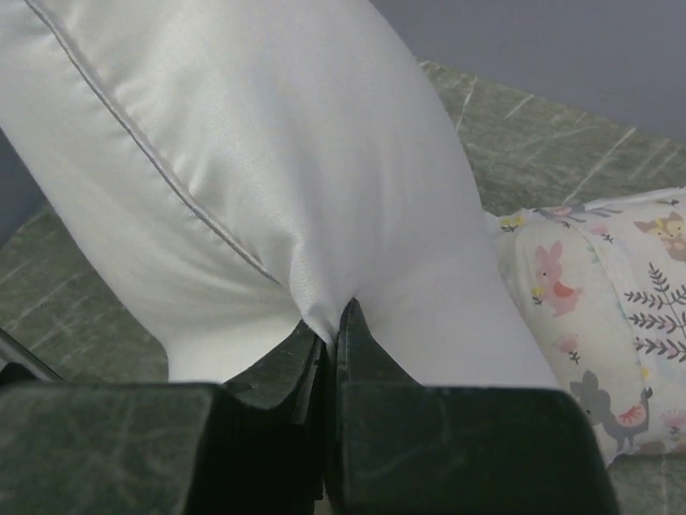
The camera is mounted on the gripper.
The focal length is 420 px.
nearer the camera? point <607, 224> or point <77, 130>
Point <77, 130>
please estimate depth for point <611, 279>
Roughly 42.4 centimeters
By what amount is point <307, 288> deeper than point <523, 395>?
Roughly 8.0 centimeters
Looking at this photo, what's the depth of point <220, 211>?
Roughly 11.9 centimeters
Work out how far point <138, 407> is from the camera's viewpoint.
Roughly 3.3 centimeters
